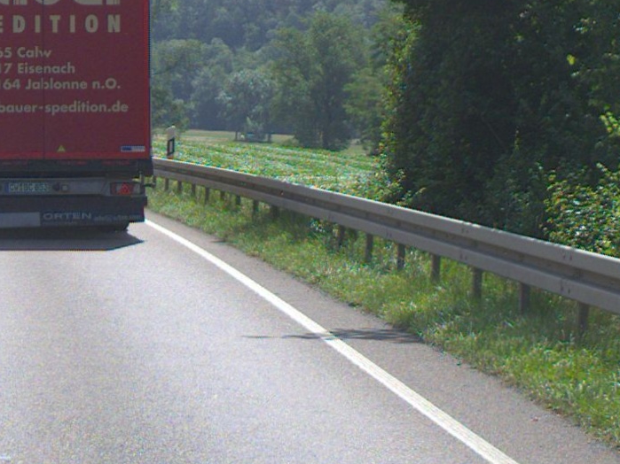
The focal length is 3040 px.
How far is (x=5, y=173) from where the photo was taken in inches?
1387

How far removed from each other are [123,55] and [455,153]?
201 inches

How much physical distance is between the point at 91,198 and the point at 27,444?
2097 centimetres

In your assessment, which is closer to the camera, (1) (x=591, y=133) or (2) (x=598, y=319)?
(2) (x=598, y=319)

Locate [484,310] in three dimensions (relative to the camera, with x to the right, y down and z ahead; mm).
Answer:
(1200, 535, 21080)

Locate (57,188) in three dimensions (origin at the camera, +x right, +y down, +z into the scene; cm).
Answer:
(-291, -50, 3500)

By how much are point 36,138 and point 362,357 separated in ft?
52.2

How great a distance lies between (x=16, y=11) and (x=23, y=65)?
621 mm

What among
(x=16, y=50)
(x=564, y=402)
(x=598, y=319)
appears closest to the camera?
(x=564, y=402)

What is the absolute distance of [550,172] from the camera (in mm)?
34447

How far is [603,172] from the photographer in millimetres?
32356

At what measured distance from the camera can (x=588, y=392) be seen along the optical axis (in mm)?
15966

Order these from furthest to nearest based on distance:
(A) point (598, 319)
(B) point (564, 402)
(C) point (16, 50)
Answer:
(C) point (16, 50), (A) point (598, 319), (B) point (564, 402)

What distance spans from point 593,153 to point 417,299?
41.6 feet

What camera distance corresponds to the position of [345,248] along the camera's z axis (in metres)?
30.2

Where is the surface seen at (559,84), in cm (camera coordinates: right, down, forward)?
(289, -171, 3560)

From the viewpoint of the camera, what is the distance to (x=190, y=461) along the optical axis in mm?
13407

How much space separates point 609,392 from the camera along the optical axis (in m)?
15.8

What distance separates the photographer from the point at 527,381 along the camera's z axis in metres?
17.7

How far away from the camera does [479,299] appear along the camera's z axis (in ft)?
73.8

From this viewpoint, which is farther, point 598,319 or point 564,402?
point 598,319

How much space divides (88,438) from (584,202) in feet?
56.4
